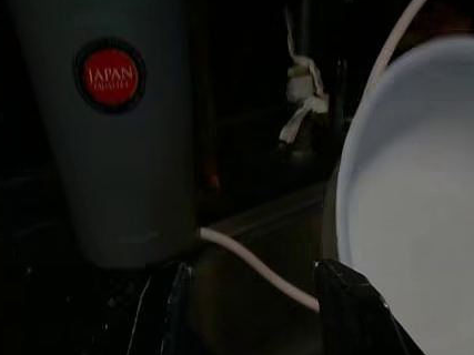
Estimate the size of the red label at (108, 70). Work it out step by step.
Physical span ≈ 3.6 cm
Edge pixels: (103, 49), (117, 105)
Span in the image = √((117 − 103)² + (105 − 49)²) = 58 px
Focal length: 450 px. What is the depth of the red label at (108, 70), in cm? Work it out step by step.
Depth = focal length × physical span ÷ span in the image = 450 × 3.6 ÷ 58 = 27.9 cm
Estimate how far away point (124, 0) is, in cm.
28.2
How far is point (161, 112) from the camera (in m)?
0.329
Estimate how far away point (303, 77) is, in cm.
51.5
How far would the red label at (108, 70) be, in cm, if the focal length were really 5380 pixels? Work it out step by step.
Depth = focal length × physical span ÷ span in the image = 5380 × 3.6 ÷ 58 = 333.9 cm
